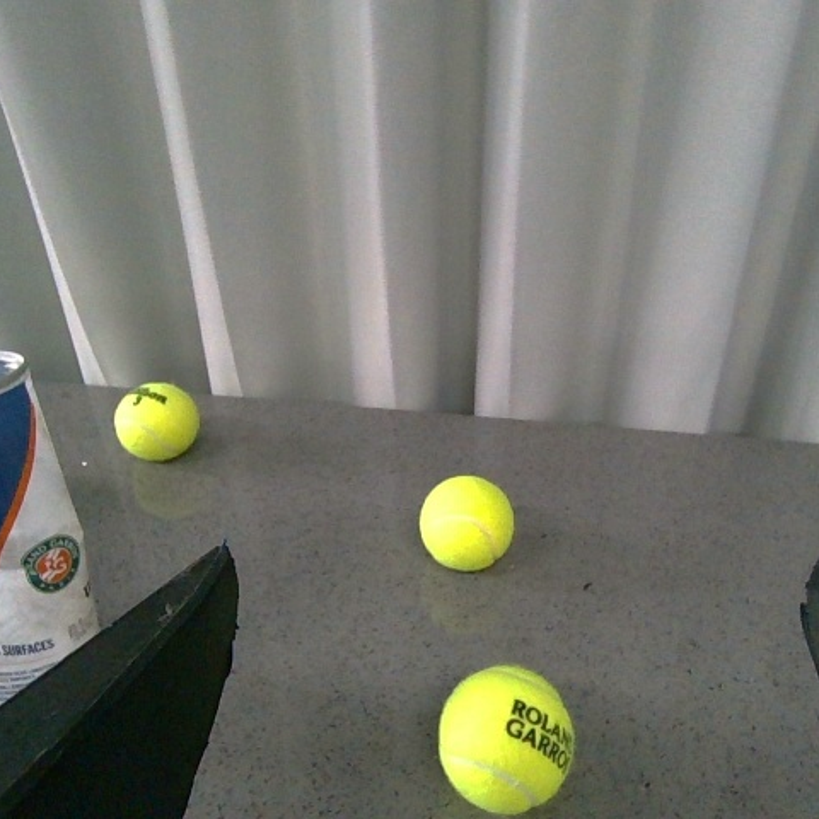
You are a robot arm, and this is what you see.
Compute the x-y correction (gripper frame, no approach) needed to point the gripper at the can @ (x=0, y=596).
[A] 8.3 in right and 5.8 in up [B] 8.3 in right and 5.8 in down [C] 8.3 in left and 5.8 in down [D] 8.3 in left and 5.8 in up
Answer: [C]
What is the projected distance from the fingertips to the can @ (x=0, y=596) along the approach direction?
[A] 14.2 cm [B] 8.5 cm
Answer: [A]
